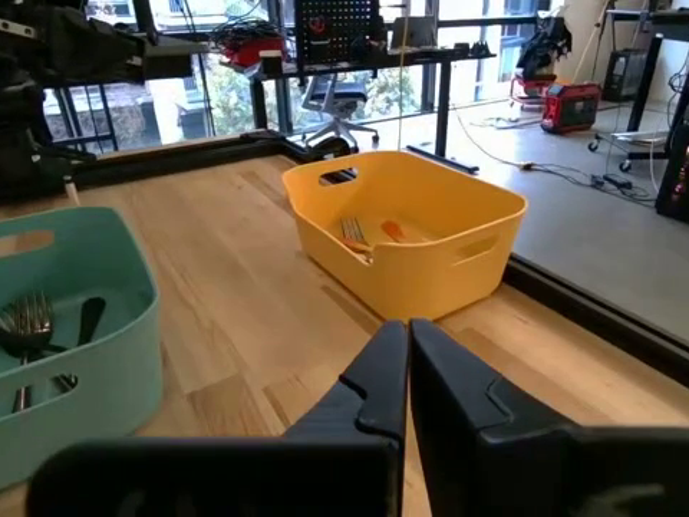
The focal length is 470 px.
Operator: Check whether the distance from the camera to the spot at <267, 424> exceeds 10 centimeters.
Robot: yes
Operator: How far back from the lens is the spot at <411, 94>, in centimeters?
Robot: Roughly 417.4 centimeters.
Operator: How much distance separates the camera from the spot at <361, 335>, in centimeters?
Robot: 35.6 centimeters.
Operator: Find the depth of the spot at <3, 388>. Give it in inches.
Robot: Estimated at 8.3 inches.
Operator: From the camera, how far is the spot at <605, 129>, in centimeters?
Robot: I'd say 406.0 centimeters.
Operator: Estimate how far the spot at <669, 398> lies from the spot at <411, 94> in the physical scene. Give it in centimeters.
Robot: Approximately 421.2 centimeters.
